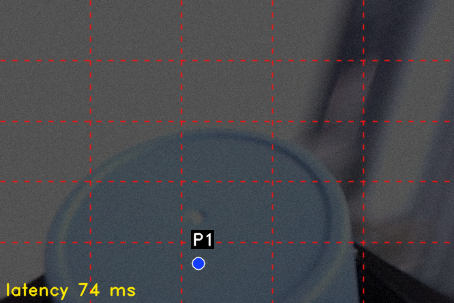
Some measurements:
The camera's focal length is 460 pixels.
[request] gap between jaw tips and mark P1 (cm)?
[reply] 5.1 centimeters.
